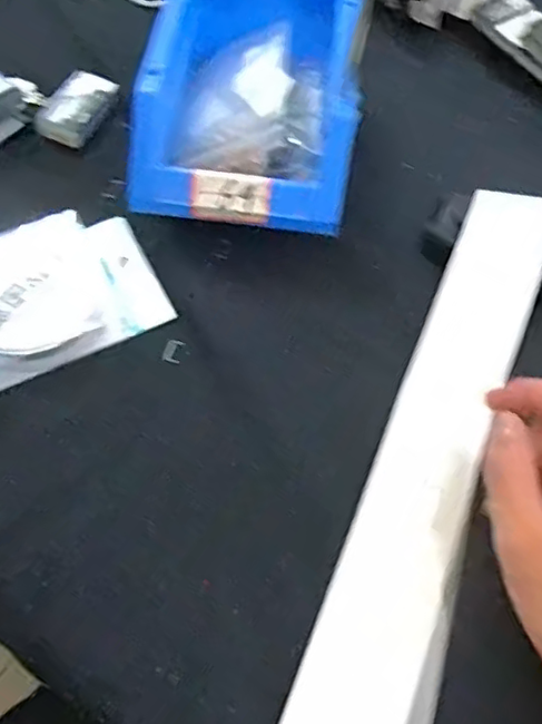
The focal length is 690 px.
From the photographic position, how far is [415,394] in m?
0.380

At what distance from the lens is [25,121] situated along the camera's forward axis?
0.443m

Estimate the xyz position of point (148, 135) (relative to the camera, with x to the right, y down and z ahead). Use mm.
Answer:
(-72, -133, 391)

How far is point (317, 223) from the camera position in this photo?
409mm

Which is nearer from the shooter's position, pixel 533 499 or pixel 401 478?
pixel 533 499

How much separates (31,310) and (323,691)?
0.231m

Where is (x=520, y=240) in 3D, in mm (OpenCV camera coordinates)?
(146, -73, 411)

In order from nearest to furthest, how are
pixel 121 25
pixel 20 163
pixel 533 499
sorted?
1. pixel 533 499
2. pixel 20 163
3. pixel 121 25

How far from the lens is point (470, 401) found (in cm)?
38.0

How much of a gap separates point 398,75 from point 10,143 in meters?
0.281

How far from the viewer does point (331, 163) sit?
0.401 m

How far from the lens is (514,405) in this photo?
33.0 cm

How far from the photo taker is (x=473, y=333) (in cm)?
39.2

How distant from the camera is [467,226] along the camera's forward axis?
0.415 meters

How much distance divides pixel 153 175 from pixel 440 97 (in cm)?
23.2

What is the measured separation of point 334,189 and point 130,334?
5.75 inches

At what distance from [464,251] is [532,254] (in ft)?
0.128

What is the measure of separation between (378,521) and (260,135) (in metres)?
0.224

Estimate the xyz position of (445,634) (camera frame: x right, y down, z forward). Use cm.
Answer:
(7.7, 12.0, 32.9)

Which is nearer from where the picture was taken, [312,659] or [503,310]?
[312,659]

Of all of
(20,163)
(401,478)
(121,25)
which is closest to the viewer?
(401,478)

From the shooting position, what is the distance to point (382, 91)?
49.5 centimetres
